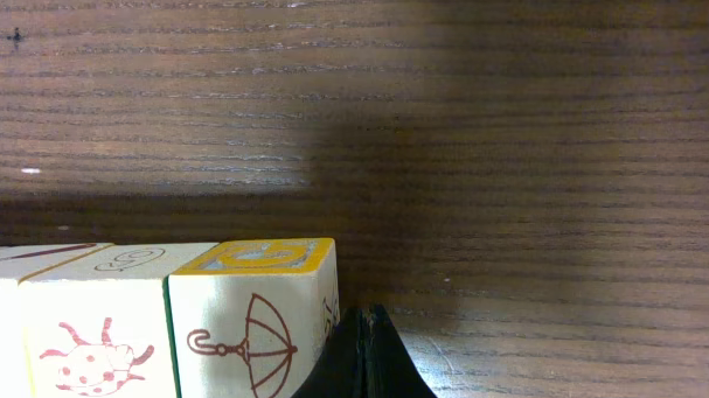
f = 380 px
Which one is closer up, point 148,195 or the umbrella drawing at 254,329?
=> The umbrella drawing at 254,329.
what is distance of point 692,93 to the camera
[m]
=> 0.088 meters.
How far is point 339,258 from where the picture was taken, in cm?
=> 9.9 centimeters.
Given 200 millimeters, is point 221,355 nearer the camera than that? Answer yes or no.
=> Yes.
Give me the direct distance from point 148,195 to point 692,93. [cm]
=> 13.7 centimeters.
